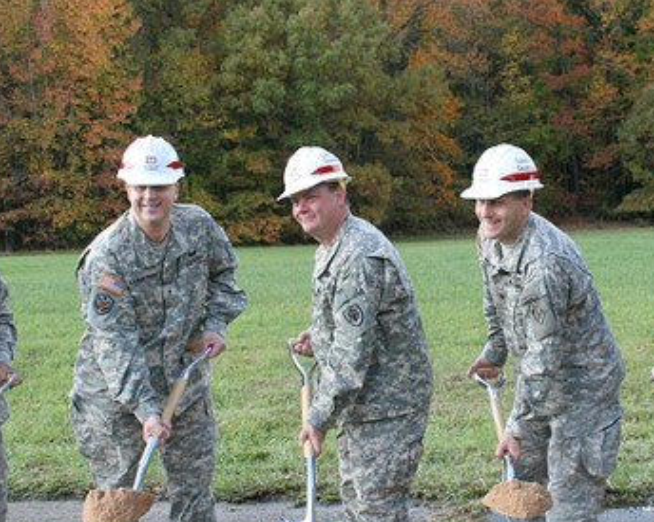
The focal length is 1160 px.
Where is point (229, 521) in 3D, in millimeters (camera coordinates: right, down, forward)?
(-571, 1525, 6812)

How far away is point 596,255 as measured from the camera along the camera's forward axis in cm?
2659

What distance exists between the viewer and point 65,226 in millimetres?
37137

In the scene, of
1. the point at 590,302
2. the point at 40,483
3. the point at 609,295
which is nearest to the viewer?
the point at 590,302

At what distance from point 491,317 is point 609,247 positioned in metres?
25.1

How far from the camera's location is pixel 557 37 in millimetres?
45866

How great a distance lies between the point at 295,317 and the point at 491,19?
3221cm

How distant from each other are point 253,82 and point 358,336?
1425 inches

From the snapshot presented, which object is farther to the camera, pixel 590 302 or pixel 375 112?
pixel 375 112

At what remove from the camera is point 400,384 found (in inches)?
195

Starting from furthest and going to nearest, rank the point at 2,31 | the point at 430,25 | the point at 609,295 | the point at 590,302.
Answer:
the point at 430,25 > the point at 2,31 > the point at 609,295 > the point at 590,302

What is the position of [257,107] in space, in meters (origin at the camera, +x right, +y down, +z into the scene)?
(-2.33, -5.22, 39.49)

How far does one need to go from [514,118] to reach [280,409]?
3656 cm

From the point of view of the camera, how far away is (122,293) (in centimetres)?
519

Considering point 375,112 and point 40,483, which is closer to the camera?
point 40,483

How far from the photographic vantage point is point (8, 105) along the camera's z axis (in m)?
38.2

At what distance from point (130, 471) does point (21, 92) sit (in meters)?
34.7

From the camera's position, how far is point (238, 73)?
4053cm

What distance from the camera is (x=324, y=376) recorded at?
16.2 feet

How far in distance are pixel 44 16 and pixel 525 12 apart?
60.3 ft

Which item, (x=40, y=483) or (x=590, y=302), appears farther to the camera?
(x=40, y=483)

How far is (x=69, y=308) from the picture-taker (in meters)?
17.4

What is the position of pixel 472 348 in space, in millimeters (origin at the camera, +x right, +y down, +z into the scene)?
(1590, 957, 12560)
